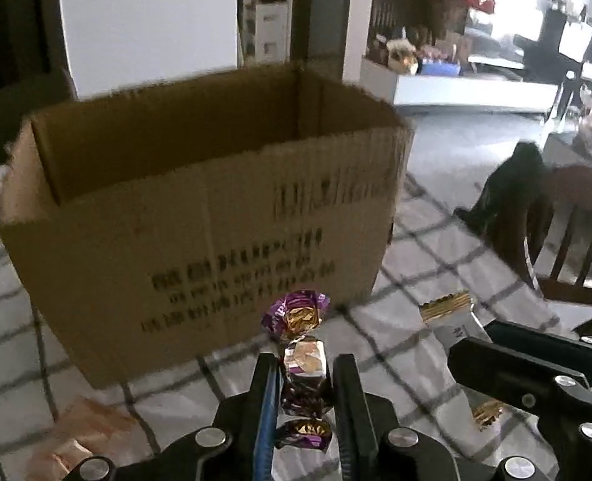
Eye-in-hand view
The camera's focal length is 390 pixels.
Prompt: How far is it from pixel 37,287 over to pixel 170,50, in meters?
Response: ~1.237m

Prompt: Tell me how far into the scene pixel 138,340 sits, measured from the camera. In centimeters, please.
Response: ~21.6cm

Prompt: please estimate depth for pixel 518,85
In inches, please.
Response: ~97.5in

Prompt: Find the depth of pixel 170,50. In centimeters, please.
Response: ~115.1cm

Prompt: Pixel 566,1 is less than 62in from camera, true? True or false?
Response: false

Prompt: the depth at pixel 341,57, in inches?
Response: ~104.1in

